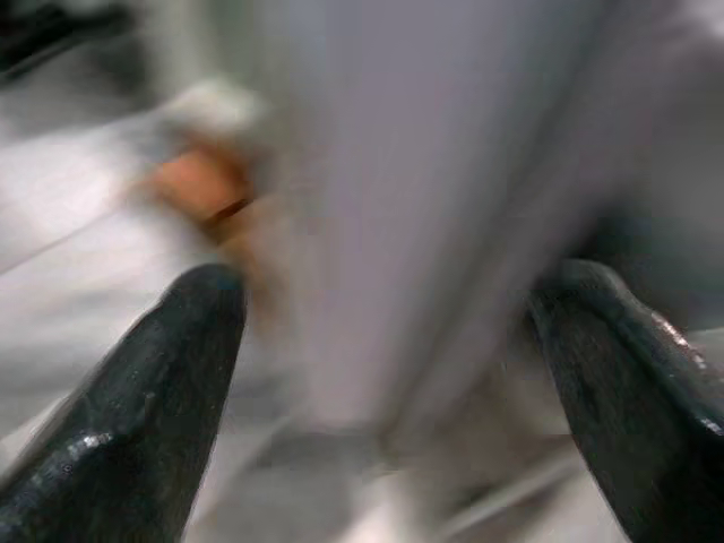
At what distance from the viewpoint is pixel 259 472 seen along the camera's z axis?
0.834 metres

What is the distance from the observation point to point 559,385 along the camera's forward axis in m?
0.087

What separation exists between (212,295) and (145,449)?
3.0 cm

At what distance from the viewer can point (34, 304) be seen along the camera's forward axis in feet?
3.036

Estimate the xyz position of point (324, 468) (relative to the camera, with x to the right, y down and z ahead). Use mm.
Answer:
(-65, 378, 847)

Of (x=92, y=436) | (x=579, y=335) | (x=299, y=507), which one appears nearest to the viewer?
(x=92, y=436)

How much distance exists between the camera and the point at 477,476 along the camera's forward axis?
80.9cm

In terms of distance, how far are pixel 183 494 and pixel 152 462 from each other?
0.014 m

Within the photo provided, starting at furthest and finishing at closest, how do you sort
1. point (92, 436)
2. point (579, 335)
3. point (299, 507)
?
point (299, 507) → point (579, 335) → point (92, 436)

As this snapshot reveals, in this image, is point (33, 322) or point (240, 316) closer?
point (240, 316)

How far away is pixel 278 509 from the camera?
2.667 ft

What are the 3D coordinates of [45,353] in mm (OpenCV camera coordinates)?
(-594, 166, 862)

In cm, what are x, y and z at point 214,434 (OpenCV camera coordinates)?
(-2.6, 3.1, 8.3)

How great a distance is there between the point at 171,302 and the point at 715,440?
92 mm

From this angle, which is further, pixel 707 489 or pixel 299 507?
pixel 299 507

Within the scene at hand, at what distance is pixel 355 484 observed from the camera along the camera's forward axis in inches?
33.08

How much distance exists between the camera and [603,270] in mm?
85

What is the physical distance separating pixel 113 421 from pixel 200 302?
0.027m

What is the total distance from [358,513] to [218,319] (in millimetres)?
861

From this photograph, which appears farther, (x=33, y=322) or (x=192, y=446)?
(x=33, y=322)

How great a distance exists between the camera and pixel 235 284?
92 millimetres

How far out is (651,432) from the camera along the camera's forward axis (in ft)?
0.204
